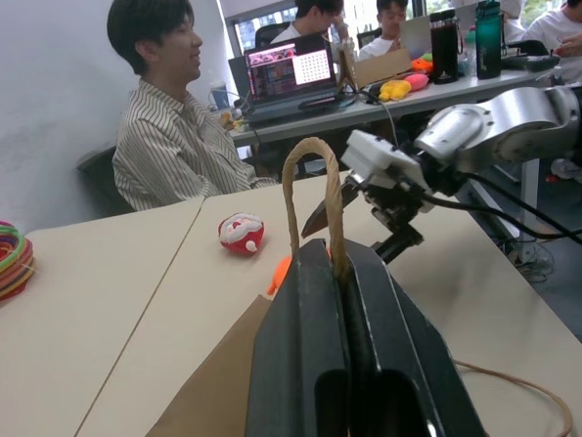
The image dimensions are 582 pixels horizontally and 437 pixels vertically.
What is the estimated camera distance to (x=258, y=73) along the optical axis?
4.382 feet

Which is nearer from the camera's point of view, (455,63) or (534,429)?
(534,429)

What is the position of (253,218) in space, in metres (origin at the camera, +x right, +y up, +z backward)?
(-0.053, 0.000, -0.543)

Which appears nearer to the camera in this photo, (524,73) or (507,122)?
(507,122)

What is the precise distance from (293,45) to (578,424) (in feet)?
4.161

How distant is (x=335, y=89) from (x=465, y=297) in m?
1.075

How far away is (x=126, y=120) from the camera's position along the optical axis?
2.901 ft

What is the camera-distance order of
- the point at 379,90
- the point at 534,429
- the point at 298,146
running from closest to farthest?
the point at 298,146 < the point at 534,429 < the point at 379,90

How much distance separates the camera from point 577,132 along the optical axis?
325 mm

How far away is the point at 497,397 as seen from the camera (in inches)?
10.76

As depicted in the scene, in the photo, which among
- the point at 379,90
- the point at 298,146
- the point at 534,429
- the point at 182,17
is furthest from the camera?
the point at 379,90

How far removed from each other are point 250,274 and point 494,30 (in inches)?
40.60

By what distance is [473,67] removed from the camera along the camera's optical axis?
3.981 feet

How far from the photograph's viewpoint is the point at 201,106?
103.0 centimetres

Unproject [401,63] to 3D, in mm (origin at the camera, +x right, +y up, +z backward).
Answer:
(368, 521, -1288)

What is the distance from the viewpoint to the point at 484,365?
29.9 cm

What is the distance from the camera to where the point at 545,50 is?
1219mm

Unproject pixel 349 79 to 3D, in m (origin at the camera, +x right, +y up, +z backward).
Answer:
(0.200, 0.478, -1.326)

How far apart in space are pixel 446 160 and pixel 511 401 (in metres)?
0.191

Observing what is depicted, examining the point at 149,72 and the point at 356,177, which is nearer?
the point at 356,177

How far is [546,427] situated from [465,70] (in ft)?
3.940

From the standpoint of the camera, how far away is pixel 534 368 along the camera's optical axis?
0.943 ft

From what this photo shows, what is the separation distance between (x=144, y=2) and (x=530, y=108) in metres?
0.843
